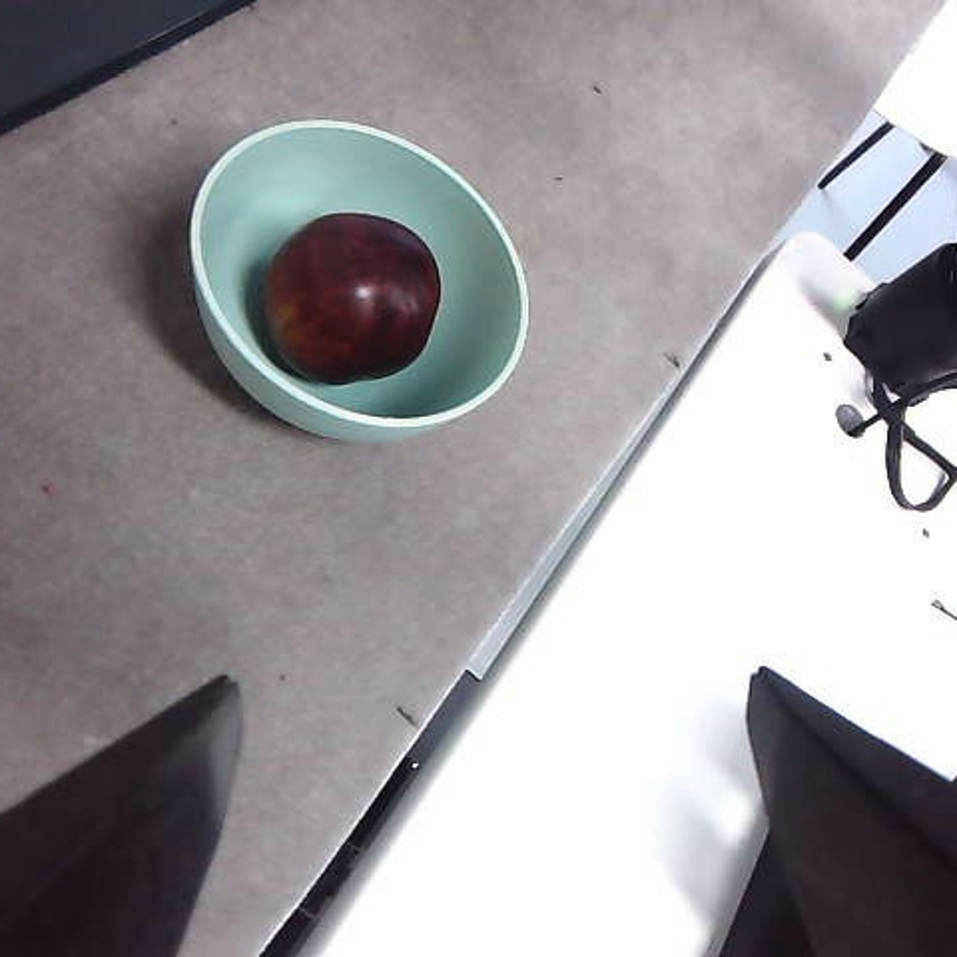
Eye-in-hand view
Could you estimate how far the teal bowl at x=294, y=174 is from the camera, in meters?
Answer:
0.338 m.
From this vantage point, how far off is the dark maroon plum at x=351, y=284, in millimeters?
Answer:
308 mm.
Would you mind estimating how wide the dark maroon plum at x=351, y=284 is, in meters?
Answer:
0.061 m.
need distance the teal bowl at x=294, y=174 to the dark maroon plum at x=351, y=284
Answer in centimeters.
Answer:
6.2 cm.
